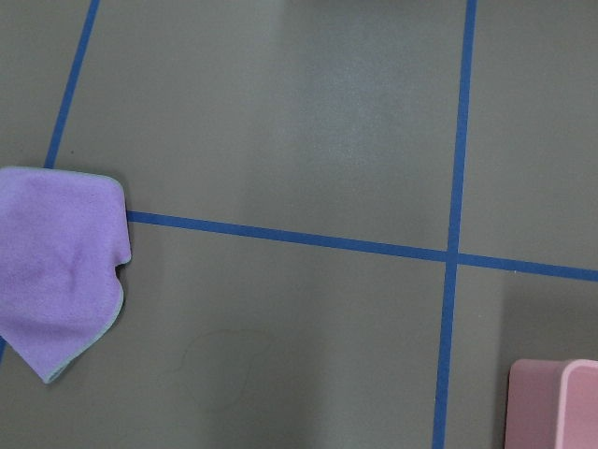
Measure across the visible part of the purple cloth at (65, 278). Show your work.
Real size ≈ 17.3 cm
Opposite edges: (65, 171), (65, 365)
Apparent size = 365 - 171 = 194 px
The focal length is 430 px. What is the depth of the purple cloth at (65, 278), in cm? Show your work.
Distance from the camera = focal length · real size / apparent size = 430 · 17.3 / 194 = 38.3 cm
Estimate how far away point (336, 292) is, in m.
0.39
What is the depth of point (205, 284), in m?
0.40
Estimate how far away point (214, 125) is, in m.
0.43
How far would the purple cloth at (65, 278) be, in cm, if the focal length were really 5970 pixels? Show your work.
Distance from the camera = focal length · real size / apparent size = 5970 · 17.3 / 194 = 532.4 cm
